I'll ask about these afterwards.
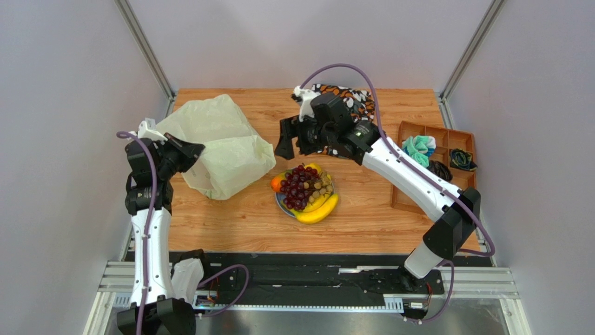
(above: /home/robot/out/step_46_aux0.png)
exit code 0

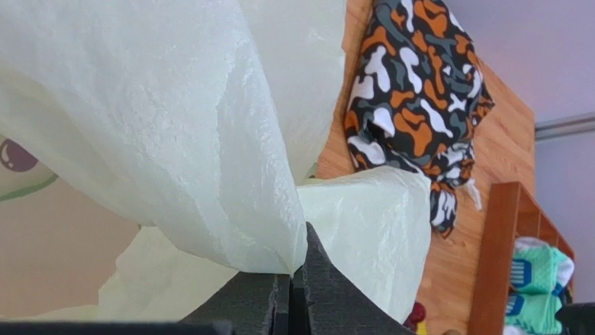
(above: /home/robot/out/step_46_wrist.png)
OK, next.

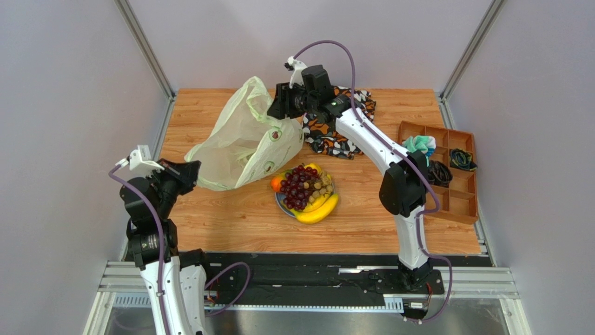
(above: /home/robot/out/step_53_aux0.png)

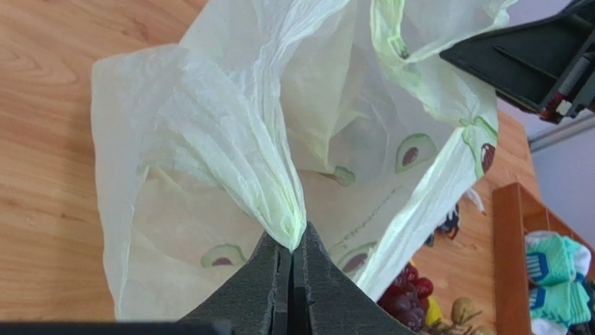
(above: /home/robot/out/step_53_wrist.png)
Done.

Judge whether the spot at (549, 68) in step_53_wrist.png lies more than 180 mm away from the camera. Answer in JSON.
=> {"result": true}
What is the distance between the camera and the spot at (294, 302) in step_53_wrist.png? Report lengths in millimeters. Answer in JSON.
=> {"result_mm": 91}
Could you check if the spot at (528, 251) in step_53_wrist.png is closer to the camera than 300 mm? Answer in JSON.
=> {"result": false}
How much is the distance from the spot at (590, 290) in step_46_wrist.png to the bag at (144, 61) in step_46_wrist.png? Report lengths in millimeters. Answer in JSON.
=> {"result_mm": 992}
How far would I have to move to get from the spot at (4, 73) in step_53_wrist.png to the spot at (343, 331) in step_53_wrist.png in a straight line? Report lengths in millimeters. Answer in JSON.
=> {"result_mm": 417}
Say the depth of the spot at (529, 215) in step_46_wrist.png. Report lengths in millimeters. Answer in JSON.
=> {"result_mm": 840}
